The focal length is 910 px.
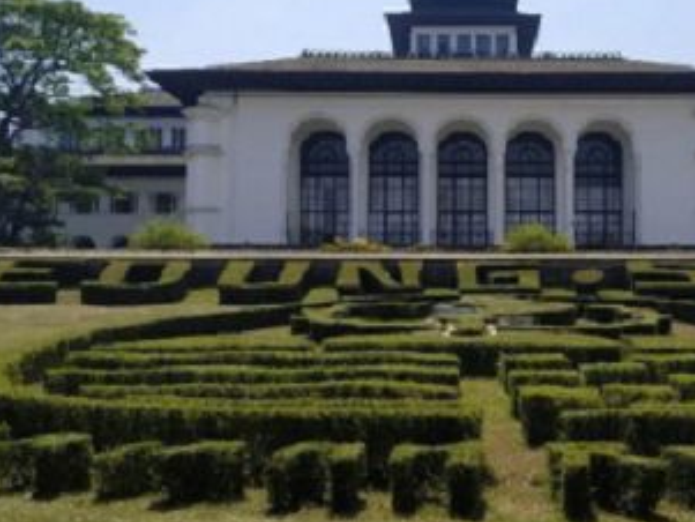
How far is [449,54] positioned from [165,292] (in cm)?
3412

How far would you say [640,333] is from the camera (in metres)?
16.6

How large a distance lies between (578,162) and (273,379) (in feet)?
115

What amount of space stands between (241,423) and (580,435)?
10.9ft

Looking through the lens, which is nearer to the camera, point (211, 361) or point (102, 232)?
point (211, 361)

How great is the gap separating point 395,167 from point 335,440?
1434 inches

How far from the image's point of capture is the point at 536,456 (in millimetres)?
9140

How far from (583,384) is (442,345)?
11.9 feet

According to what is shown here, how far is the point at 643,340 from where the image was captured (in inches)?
619

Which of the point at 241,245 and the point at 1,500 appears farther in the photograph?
the point at 241,245

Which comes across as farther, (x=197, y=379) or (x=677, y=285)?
(x=677, y=285)

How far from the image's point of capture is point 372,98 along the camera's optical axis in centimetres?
4155

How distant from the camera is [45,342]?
1472 centimetres

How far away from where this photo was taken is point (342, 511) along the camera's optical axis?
24.3 ft

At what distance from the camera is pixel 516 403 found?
1073cm

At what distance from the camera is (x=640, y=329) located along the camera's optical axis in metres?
16.7

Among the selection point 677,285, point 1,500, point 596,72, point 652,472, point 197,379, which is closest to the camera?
point 652,472

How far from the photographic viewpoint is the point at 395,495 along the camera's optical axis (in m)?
7.38

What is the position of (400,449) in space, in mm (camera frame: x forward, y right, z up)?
(7690, 454, -1591)

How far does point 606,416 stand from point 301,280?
16.9 meters

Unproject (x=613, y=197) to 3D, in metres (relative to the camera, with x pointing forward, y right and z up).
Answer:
(43.63, 13.12, 3.16)

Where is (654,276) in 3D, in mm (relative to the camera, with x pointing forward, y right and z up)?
(24473, 8566, -423)

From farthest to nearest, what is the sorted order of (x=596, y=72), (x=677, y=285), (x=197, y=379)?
(x=596, y=72), (x=677, y=285), (x=197, y=379)
